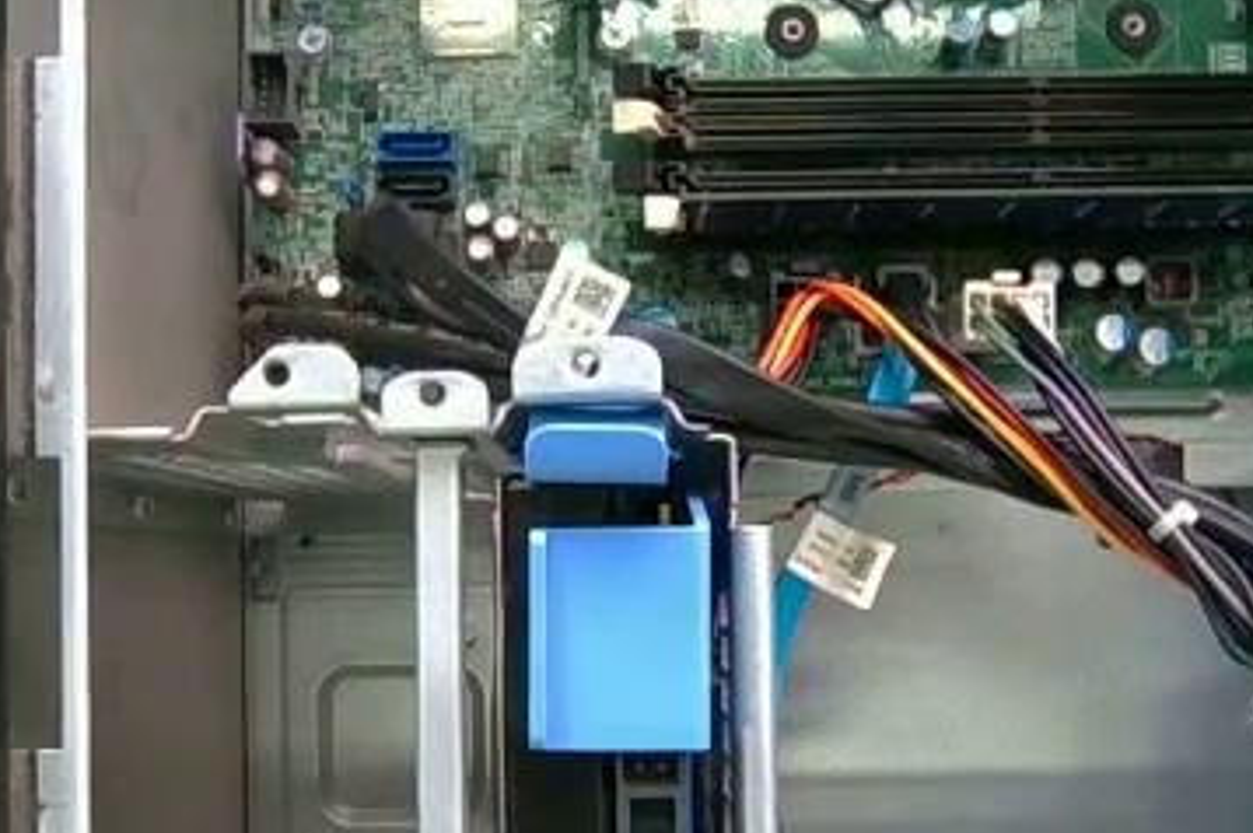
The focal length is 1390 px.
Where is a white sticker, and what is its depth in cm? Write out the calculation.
Location: (848, 561)
Opposite edges: (800, 542), (880, 577)
Size in the image = √((880 - 800)² + (577 - 542)²) = 87 px
Actual size ≈ 1.7 cm
Distance from the camera = focal length · actual size / size in the image = 1390 · 1.7 / 87 = 27.2 cm
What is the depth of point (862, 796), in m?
0.317
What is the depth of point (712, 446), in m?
0.169
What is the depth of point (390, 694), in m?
0.315
